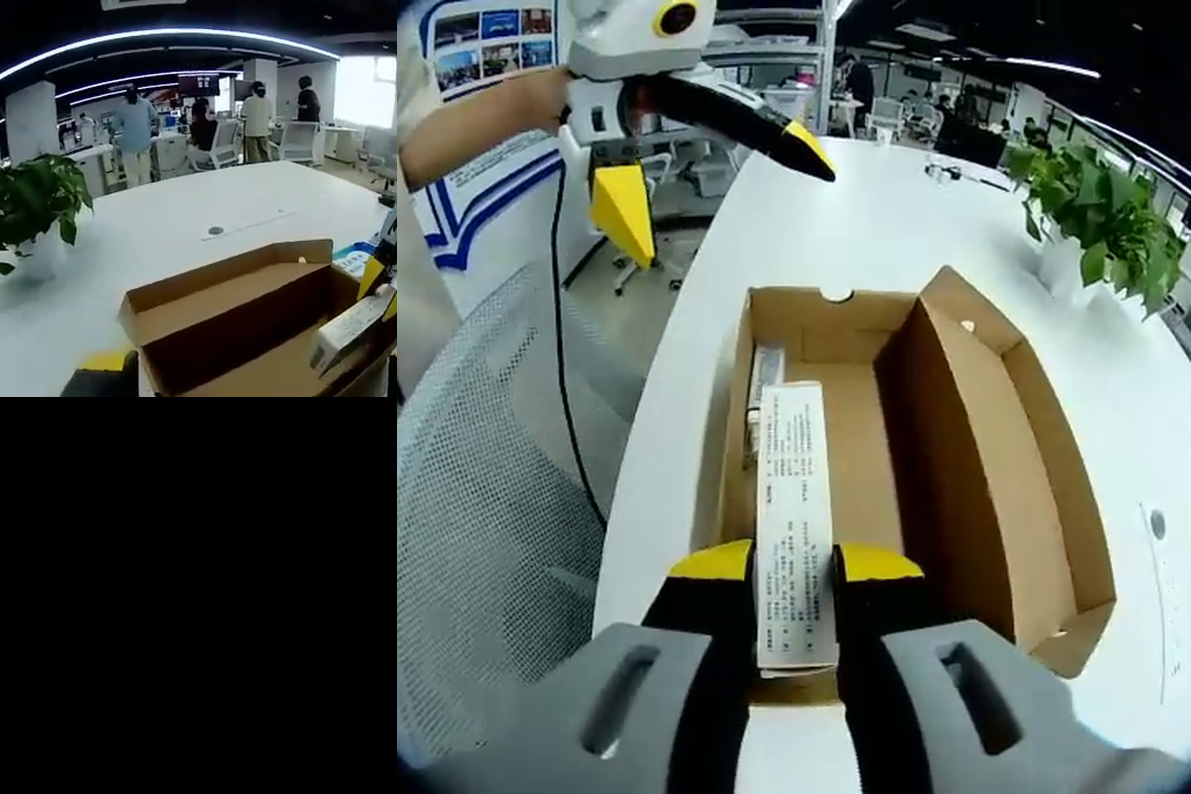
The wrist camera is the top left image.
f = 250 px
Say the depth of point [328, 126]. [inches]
Somewhere near 164 in.
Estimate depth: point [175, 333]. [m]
Roughly 0.24 m.
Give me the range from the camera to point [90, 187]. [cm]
About 297 cm from the camera.
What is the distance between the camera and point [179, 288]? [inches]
Looks like 16 in.
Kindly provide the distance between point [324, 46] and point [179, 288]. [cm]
Just about 551 cm.
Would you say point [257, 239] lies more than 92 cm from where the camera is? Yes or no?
no
